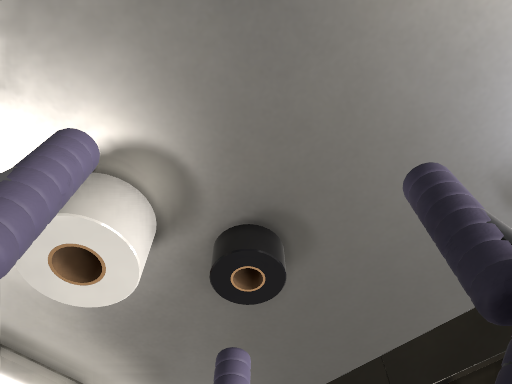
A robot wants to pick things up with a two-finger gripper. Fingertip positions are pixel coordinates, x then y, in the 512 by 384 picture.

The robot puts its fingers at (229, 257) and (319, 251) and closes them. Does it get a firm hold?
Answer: No

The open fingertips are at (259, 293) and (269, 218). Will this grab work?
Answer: Yes

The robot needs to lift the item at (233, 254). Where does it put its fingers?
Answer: [[198, 257], [297, 258]]

